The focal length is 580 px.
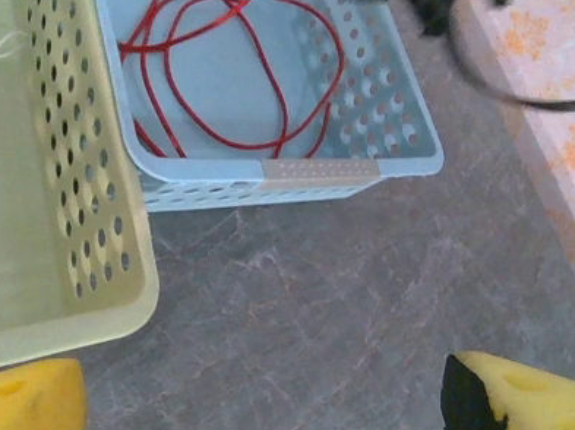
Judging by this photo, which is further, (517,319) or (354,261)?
(517,319)

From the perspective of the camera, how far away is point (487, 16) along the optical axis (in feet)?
2.166

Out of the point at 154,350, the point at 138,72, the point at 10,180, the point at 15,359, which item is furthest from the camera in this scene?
the point at 138,72

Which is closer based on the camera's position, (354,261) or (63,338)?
(63,338)

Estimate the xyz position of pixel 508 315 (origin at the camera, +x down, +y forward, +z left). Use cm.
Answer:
(8.0, 48.2, -17.8)

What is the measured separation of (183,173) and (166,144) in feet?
0.344

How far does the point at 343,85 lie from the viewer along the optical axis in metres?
0.409

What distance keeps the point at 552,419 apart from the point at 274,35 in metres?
0.390

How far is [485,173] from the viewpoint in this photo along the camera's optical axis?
1.768 feet

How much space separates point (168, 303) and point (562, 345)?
0.368 meters

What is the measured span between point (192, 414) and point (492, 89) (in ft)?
1.558

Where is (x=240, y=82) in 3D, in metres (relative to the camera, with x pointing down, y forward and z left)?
(-0.091, 0.389, 0.032)

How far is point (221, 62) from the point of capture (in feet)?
1.264

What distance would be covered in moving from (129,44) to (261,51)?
10.5cm

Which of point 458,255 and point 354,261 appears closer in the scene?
point 354,261

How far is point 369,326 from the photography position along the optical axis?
15.22 inches

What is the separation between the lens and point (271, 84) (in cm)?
40.7

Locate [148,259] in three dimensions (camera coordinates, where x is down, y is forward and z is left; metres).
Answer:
(0.017, 0.218, 0.053)

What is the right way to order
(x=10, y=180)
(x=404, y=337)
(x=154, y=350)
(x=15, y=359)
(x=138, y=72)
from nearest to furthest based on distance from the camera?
1. (x=15, y=359)
2. (x=10, y=180)
3. (x=154, y=350)
4. (x=138, y=72)
5. (x=404, y=337)

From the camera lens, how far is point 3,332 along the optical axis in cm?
17.9

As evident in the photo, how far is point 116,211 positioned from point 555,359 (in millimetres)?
414

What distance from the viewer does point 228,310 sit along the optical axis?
0.328 m

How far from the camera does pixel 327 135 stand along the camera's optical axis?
1.373ft
